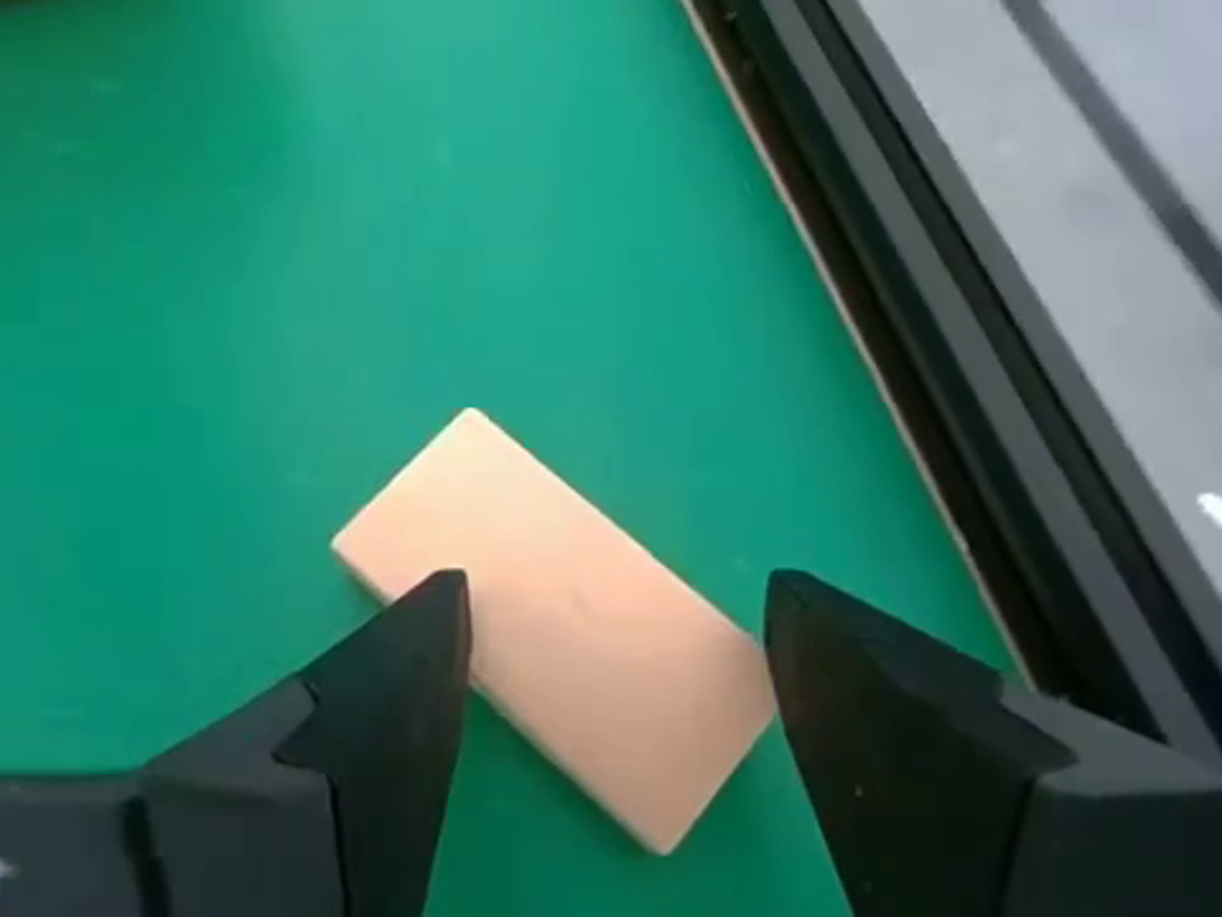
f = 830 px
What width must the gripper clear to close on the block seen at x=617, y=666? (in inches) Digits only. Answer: 1.1
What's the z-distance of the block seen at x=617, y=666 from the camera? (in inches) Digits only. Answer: 4.3
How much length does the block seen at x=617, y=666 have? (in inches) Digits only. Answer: 2.3
